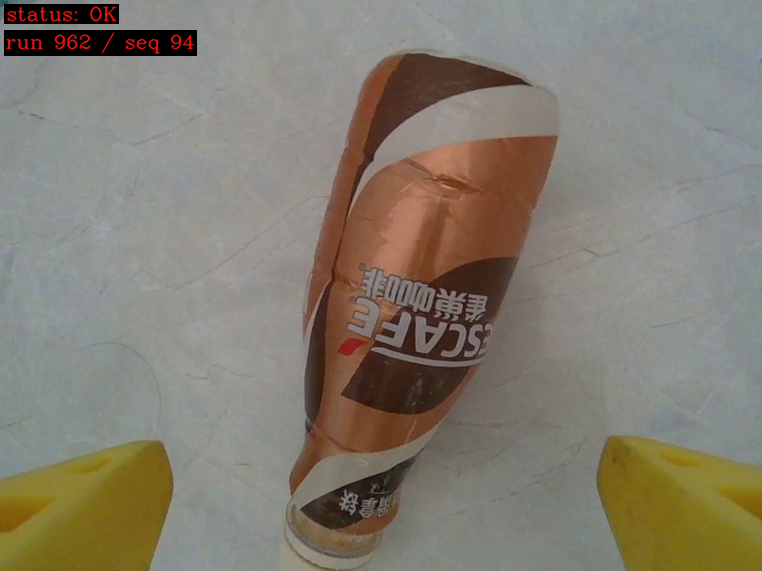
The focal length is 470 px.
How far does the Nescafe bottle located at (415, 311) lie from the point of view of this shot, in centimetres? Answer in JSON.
{"value_cm": 11.8}
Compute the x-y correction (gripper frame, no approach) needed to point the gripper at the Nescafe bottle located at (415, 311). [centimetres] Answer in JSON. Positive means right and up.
{"right_cm": 0.9, "up_cm": 1.5}
